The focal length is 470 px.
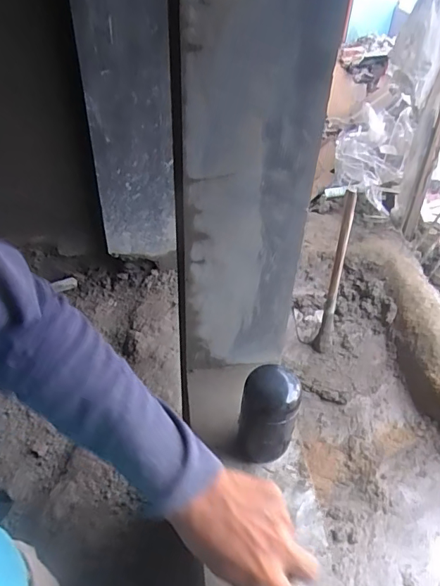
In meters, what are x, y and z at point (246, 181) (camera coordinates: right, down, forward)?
(0.028, -0.115, 0.477)

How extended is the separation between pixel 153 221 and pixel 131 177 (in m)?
0.196

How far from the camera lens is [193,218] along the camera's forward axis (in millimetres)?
507

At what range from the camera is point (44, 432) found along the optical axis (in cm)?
154.4

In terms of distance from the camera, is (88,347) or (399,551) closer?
(88,347)

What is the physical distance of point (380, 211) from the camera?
2293mm

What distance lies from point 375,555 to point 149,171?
1396mm

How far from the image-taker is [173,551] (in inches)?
50.30

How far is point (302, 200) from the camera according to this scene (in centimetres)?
49.0

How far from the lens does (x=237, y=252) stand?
556 millimetres

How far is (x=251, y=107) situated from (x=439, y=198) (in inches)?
86.33

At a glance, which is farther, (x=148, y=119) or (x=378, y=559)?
(x=148, y=119)

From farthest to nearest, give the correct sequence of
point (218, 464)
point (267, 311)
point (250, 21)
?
point (267, 311), point (218, 464), point (250, 21)

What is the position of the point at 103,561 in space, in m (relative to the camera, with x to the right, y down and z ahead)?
(-0.298, 0.695, 1.252)

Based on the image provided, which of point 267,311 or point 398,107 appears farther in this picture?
point 398,107

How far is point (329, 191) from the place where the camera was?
2.361 m

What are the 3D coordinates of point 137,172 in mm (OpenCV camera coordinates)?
(-283, -419, 1627)

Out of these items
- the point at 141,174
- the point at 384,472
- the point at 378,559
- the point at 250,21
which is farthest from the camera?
the point at 141,174

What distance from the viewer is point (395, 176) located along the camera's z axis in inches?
86.31

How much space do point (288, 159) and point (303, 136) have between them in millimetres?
27

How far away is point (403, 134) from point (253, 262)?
2.046 m

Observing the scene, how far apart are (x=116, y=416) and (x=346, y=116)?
2.456 m

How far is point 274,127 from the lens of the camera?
436 millimetres
